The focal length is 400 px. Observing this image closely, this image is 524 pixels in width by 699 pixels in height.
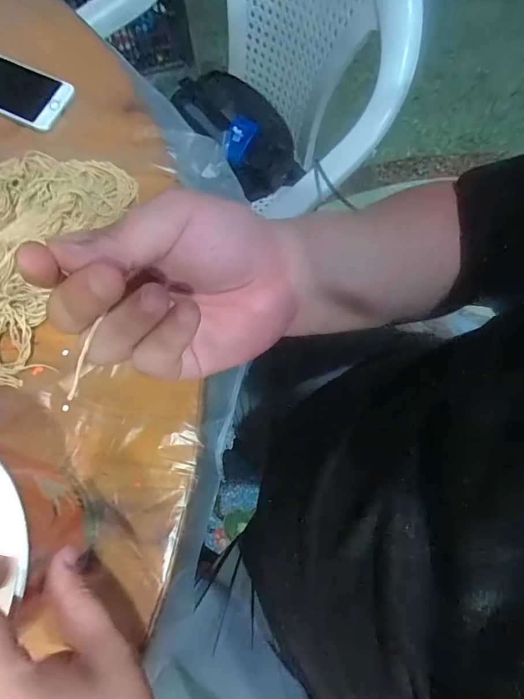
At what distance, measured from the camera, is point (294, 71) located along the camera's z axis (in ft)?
2.491

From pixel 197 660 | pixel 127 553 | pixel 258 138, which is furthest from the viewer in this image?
pixel 258 138

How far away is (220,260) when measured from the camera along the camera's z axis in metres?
0.203

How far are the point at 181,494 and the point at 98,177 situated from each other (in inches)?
12.66

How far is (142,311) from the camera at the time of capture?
0.575 ft

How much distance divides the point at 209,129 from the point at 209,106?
4.2 cm

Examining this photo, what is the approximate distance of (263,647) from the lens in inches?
17.22

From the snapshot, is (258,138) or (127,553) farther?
(258,138)

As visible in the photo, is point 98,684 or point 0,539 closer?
point 98,684

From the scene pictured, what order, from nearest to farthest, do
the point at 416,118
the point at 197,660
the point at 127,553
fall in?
1. the point at 127,553
2. the point at 197,660
3. the point at 416,118

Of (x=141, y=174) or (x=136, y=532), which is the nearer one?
(x=136, y=532)

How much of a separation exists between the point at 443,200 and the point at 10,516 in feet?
1.240

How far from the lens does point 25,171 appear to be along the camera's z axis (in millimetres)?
401

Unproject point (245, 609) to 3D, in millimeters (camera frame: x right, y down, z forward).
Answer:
(-20, 314, 462)

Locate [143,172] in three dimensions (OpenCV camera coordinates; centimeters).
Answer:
(-12.1, -17.8, 42.1)

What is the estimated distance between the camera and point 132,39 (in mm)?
1297

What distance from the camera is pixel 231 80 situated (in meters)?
0.824

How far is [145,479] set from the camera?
0.334 m

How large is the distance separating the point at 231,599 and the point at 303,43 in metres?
0.849

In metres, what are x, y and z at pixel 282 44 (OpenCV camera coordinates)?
(0.033, -0.521, 0.743)

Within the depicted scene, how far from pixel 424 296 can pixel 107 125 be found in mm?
369

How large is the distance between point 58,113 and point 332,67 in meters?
0.509

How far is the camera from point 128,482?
1.094 feet
